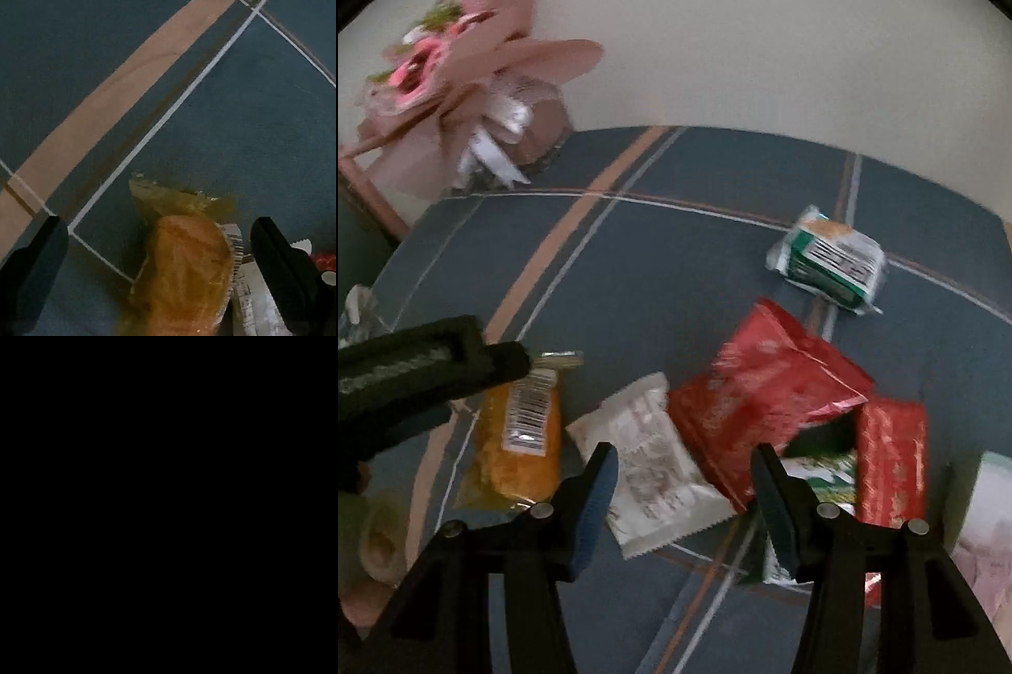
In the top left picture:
How much deeper does the point at x=332, y=181 sit in the image than the blue checked cloth located at x=18, y=34? I need it in cm. A rough figure will do.
3
Any idea how far the orange pack located at x=182, y=291 is from the blue checked cloth located at x=18, y=34? I need it in cm. A rough figure will do.
18
Tell me how much more distant the point at x=38, y=67 is than the point at x=276, y=244. I need it in cm. A rough figure will do.
7
What's the depth to the orange pack located at x=182, y=291? I need it in cm. A rough figure will do.
11
Is the point at x=239, y=289 or the point at x=165, y=84 the nearer one?
point at x=239, y=289
Depth reading at the point at x=265, y=206? I need it in cm. A rough figure will do.
17
The point at x=38, y=67 is how far from the point at x=332, y=181? I need it in cm. A rough figure will do.
22
Let me know the depth of the point at x=199, y=318. I need it in cm. A rough figure will do.
11
